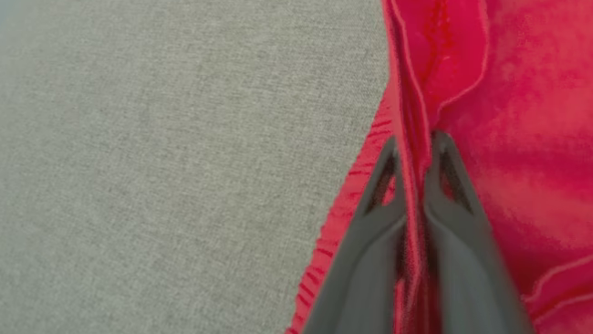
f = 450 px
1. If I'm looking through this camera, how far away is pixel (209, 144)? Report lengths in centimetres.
22.9
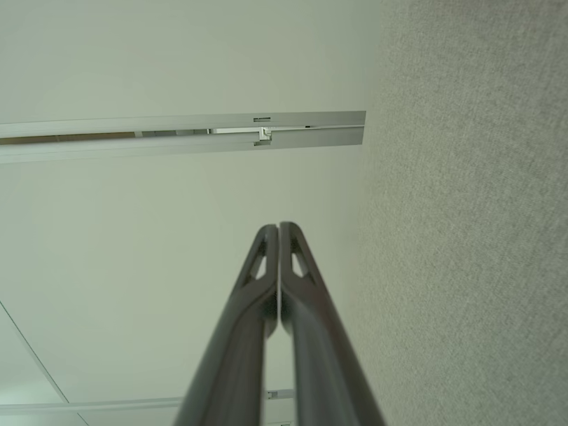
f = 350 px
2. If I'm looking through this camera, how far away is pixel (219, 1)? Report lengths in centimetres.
58.9
